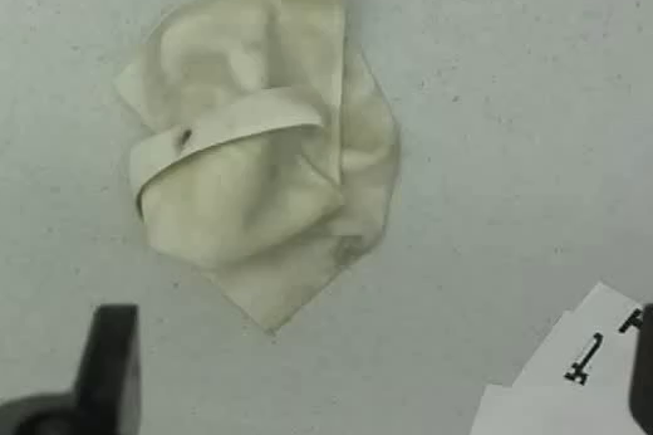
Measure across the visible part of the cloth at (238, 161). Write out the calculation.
Actual span ≈ 15.9 cm
Endpoints: (136, 200), (387, 105)
Span in pixels = √((387 − 136)² + (200 − 105)²) = 268 px
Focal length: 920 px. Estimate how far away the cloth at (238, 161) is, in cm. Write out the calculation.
Distance from the camera = focal length × actual span ÷ span in pixels = 920 × 15.9 ÷ 268 = 54.6 cm
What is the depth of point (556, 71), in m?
0.560
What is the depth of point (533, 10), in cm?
54.3
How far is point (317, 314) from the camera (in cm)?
61.4
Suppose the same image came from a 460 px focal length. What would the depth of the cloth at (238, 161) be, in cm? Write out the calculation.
Distance from the camera = focal length × actual span ÷ span in pixels = 460 × 15.9 ÷ 268 = 27.3 cm
